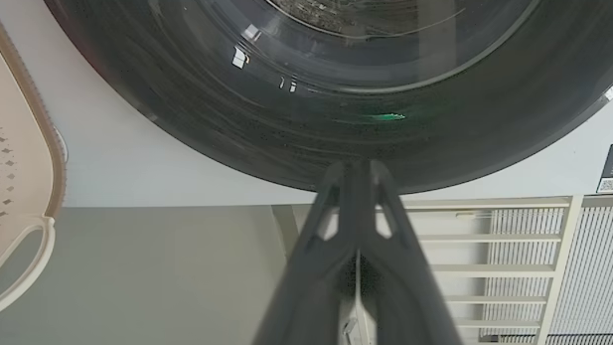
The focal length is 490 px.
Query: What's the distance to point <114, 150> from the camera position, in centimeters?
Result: 53.7 cm
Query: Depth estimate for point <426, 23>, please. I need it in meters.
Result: 0.396 m
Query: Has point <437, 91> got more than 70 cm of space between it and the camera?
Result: no
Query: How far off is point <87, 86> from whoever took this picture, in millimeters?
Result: 483 mm
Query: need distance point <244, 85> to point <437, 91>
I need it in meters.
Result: 0.170 m
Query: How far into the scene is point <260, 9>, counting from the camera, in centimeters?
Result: 42.9 cm
